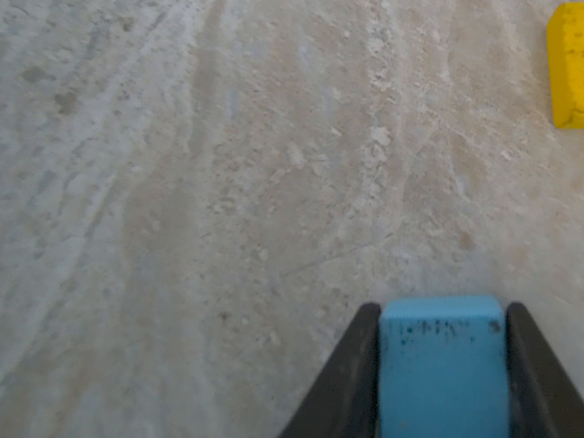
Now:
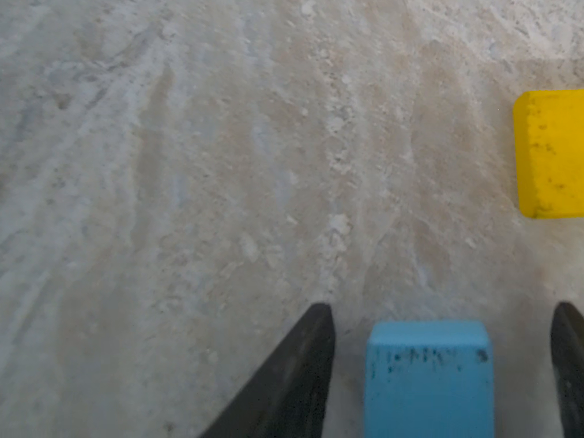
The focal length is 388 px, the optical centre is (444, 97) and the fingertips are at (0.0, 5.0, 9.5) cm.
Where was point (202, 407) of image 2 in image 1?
[253, 299]
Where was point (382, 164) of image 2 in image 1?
[420, 82]
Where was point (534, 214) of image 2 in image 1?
[570, 118]
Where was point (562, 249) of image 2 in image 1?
out of view
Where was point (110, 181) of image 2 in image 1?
[170, 95]
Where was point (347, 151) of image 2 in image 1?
[387, 69]
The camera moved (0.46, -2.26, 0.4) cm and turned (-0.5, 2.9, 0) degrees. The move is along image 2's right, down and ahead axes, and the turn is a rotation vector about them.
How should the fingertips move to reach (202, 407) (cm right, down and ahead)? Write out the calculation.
Match in image 1: (253, 299)
Lens distortion: small
Corrected for the turn = (253, 299) rotated by (0.5, -2.9, 0) degrees = (229, 300)
Disparity in y = 300 - 407 = -107 px
Pixels from centre = 300 - 97 = 203 px
Depth = (focal length * move down - pixels from centre * move ahead) / disparity = (388 * (-2.26) - 203 * 0.4) / (-107) = (-876.88 - 81.2) / (-107) = -958.08 / (-107) = 9.0 cm
Right of the camera: about -5.6 cm
Down from the camera: about 6.7 cm
From the fingertips = (right, down, depth) - fingertips = (-5.6, 6.7, 9.0) - (0.0, 5.0, 9.5) = (-5.6, 1.7, -0.5) cm
If I closed now, would that point be between the fingertips? no
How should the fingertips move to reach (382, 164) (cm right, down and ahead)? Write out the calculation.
Match in image 1: (420, 82)
Lens distortion: small
Corrected for the turn = (420, 82) rotated by (0.5, -2.9, 0) degrees = (400, 79)
Disparity in y = 79 - 164 = -85 px
Pixels from centre = 79 - 97 = -18 px
Depth = (focal length * move down - pixels from centre * move ahead) / disparity = (388 * (-2.26) - (-18) * 0.4) / (-85) = (-876.88 - (-7.2)) / (-85) = -869.68 / (-85) = 10.2 cm
Right of the camera: about -1.6 cm
Down from the camera: about 1.6 cm
From the fingertips = (right, down, depth) - fingertips = (-1.6, 1.6, 10.2) - (0.0, 5.0, 9.5) = (-1.6, -3.4, 0.7) cm
If I closed now, would that point be between the fingertips? no
